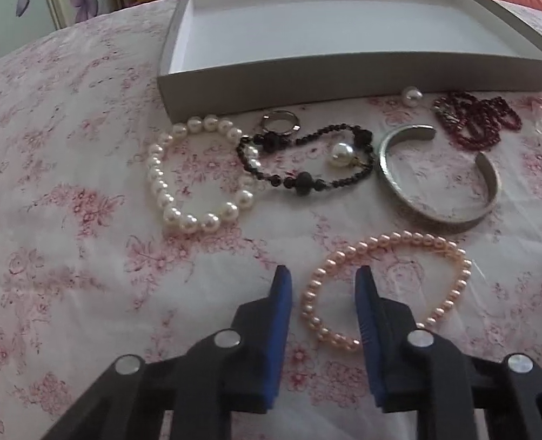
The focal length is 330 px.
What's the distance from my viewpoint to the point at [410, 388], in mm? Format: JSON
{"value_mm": 62}
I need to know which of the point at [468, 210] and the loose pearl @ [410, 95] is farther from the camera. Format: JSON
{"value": "loose pearl @ [410, 95]"}
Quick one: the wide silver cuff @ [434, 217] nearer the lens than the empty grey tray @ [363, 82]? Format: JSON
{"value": true}
